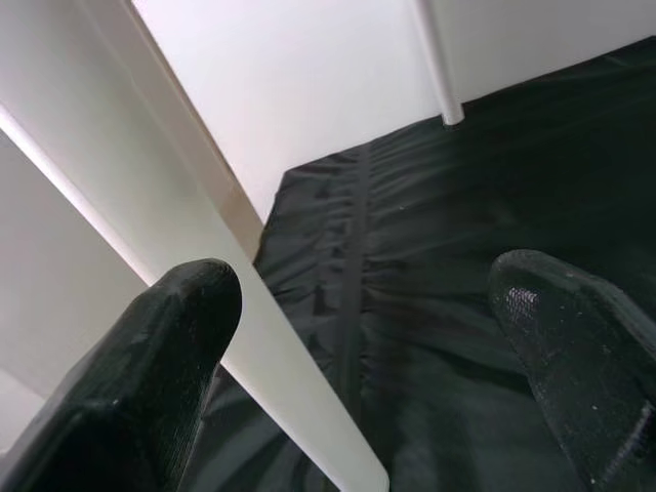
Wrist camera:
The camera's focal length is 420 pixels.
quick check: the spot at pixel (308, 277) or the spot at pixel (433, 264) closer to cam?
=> Looks like the spot at pixel (433, 264).
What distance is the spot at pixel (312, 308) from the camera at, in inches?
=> 15.2 inches or so.
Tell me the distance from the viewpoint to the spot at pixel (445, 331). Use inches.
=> Roughly 11.8 inches.
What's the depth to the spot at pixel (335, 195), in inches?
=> The camera is 21.7 inches from the spot at pixel (335, 195).
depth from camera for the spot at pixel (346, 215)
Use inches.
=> That's 19.5 inches.
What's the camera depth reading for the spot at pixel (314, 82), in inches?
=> The depth is 23.7 inches.
